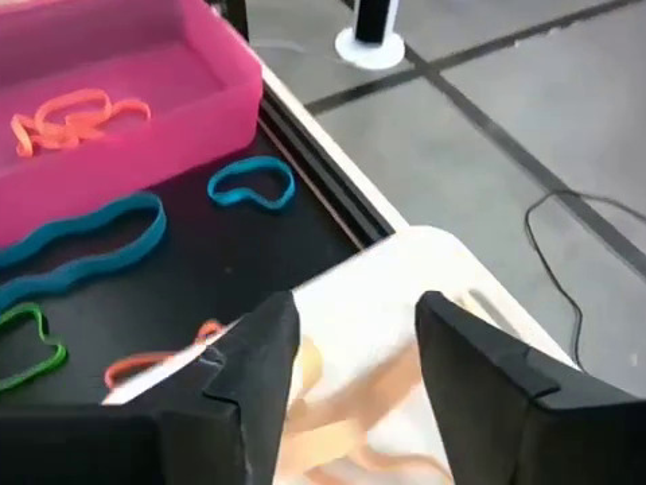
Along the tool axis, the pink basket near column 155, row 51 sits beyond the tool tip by 37.0 centimetres.
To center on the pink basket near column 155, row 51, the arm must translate left.
